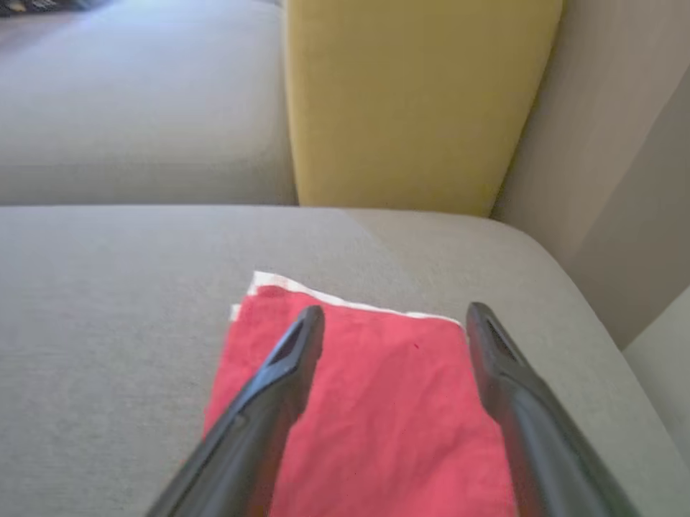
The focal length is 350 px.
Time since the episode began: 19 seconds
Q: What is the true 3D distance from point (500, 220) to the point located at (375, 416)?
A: Approx. 445 millimetres
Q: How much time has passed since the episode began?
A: 19 seconds have passed since the episode began.
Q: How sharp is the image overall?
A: Slightly soft and blurry
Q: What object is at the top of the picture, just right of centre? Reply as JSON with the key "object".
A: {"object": "yellow cushion"}
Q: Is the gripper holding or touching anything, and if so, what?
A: The open gripper fingers are on either side of a red cloth, but it doesn't appear to be gripped.
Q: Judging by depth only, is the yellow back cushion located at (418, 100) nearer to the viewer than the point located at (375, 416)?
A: No
